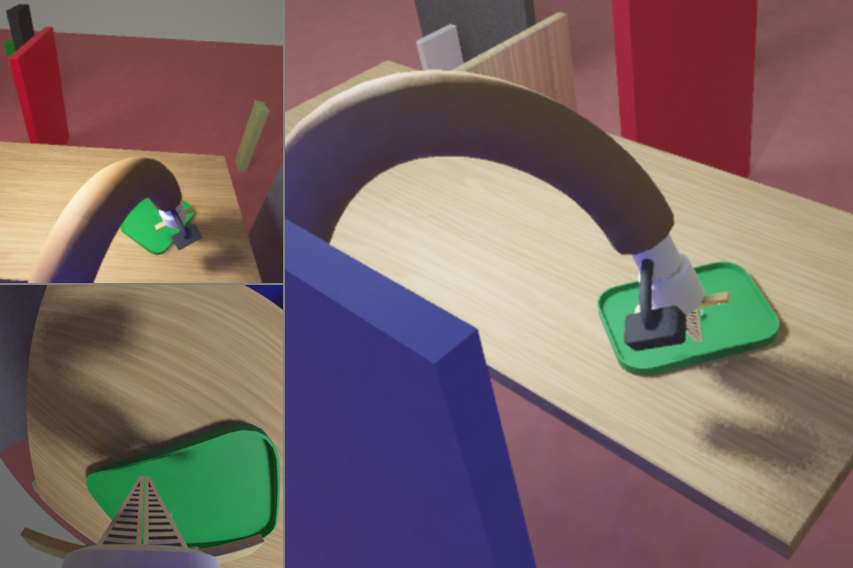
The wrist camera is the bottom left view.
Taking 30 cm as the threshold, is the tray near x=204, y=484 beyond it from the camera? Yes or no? no
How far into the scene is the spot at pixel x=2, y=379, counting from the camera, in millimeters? 297 mm from the camera.
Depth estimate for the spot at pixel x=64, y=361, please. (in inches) 5.4 in.
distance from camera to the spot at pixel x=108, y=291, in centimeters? It's about 9.4 cm away.
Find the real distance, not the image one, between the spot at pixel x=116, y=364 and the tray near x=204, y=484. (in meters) ~0.129 m
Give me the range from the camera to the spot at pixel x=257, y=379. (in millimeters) It's 81 mm away.
